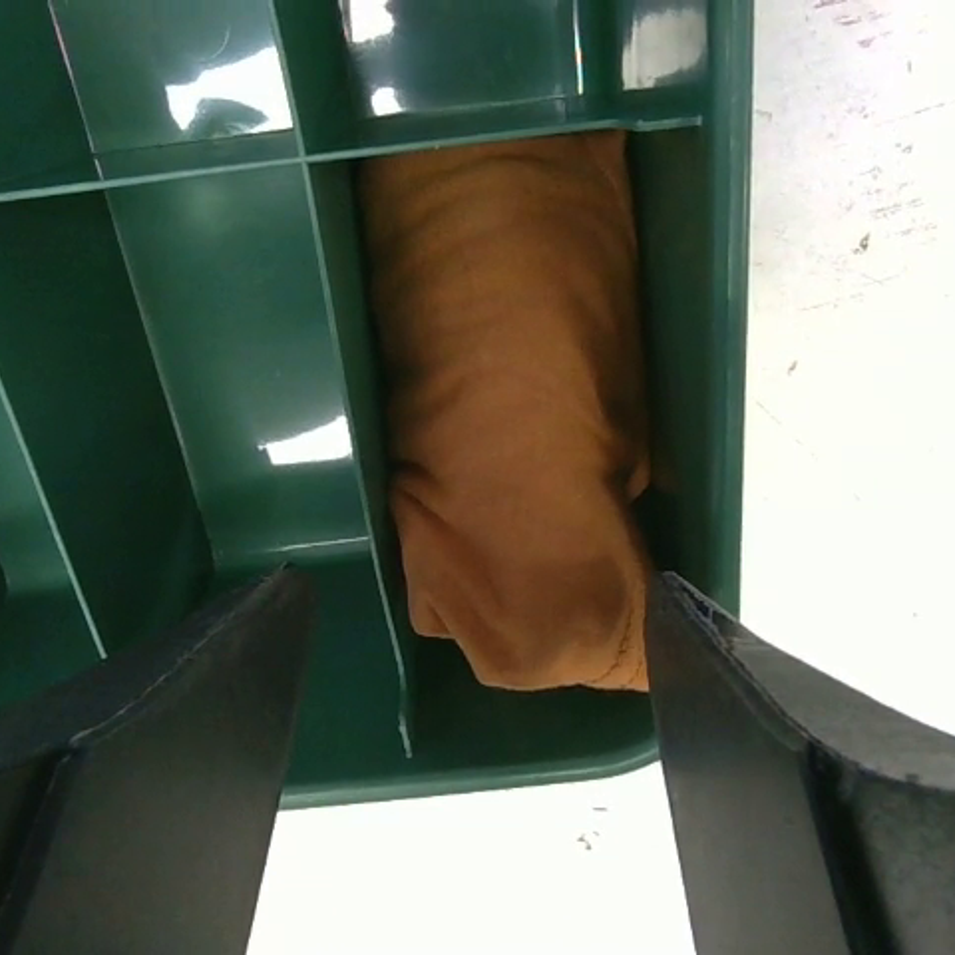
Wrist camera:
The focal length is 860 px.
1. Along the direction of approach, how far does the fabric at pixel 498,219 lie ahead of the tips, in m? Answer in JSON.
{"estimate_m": 0.055}
